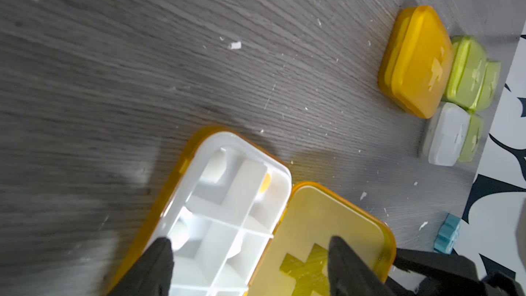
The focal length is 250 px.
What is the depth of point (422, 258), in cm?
16.9
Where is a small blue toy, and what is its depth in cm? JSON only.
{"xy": [448, 234], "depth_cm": 43.8}
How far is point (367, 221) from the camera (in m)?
0.14
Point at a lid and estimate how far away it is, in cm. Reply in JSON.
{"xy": [463, 88], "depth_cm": 28.3}
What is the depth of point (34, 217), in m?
0.08
